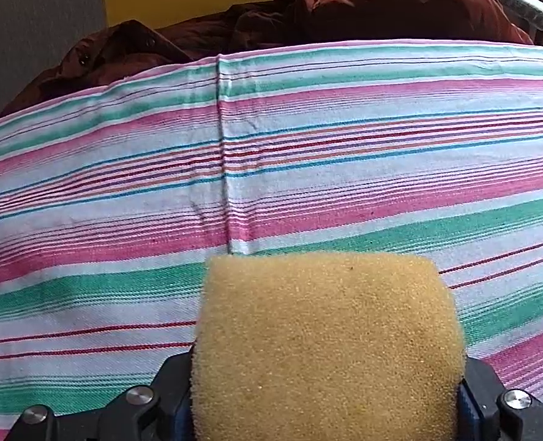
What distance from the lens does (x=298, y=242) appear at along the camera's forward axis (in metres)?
0.151

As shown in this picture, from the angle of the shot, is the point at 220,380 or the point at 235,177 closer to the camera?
the point at 220,380

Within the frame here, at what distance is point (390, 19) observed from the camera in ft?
1.201

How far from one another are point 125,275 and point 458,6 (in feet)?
1.264

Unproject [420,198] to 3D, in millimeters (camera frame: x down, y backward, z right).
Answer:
(-10, -162, 68)

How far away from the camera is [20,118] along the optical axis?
0.268 meters

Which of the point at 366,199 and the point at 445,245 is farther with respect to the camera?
the point at 366,199

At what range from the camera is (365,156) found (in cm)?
18.5

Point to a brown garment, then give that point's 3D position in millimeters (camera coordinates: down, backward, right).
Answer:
(327, 11), at (-277, -439, 66)

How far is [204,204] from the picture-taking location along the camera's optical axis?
169 mm

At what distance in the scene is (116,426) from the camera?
0.068 meters

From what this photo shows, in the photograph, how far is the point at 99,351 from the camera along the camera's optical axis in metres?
0.123

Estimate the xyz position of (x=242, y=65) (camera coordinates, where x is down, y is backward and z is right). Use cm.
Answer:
(-11.5, -26.5, -2.4)

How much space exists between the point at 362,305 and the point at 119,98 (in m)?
0.240

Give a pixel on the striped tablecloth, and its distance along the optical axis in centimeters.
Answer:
(389, 176), 17.3 centimeters

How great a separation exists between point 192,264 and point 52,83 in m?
0.455

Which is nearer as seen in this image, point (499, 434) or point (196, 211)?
point (499, 434)

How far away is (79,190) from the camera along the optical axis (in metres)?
0.187

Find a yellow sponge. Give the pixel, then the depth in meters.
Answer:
(327,363), 0.082 meters

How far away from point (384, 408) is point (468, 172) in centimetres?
13.9
